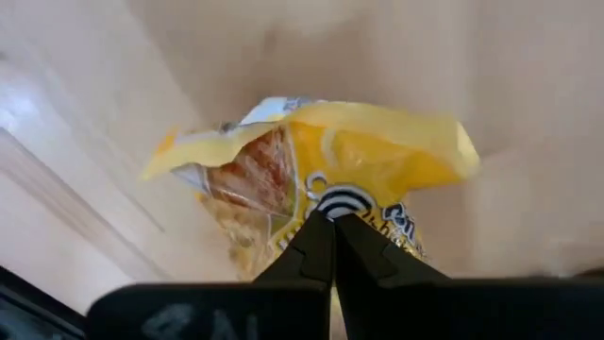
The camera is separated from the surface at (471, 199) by 8.6 inches.
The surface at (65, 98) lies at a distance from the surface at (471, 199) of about 10.0 inches.
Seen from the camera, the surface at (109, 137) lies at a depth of 6.5 inches.
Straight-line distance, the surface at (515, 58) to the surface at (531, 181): 3.9 inches.
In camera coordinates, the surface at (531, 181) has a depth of 8.5 inches.
